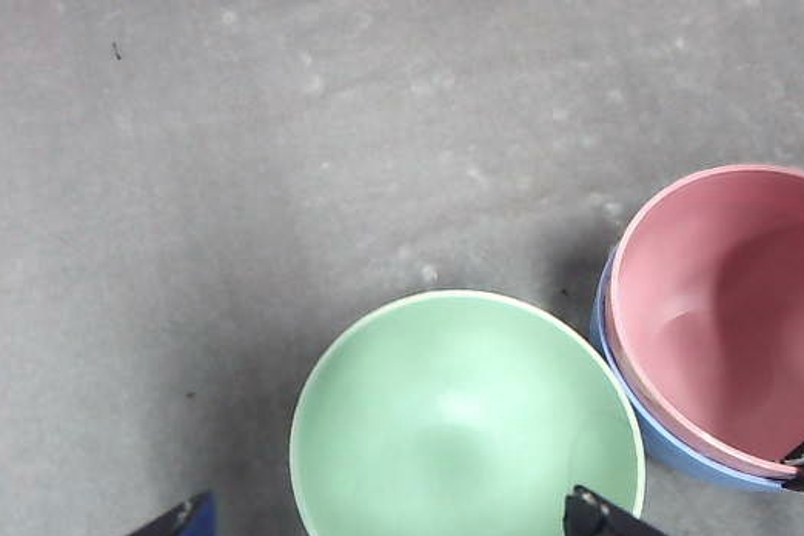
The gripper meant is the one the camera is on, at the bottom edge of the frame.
| jaw tips to the green bowl located at <465, 464> forward along the gripper's axis | 0.207 m |
| range to the red bowl located at <735, 316> from gripper tips | 0.328 m |
| lateral gap from the jaws to the green bowl located at <465, 464> | right by 0.038 m |
